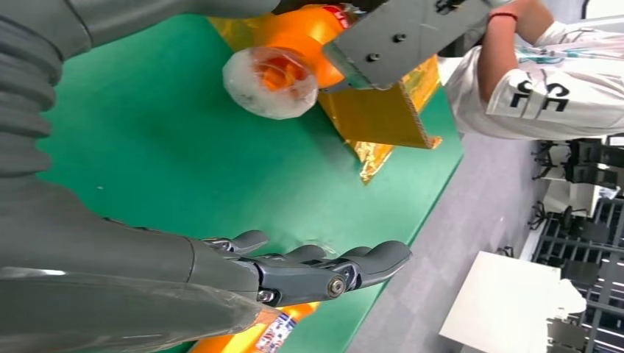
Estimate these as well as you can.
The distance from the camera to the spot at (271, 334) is 35.1 centimeters.
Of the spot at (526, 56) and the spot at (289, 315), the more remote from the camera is the spot at (526, 56).
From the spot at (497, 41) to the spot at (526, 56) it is 11.6 centimeters.
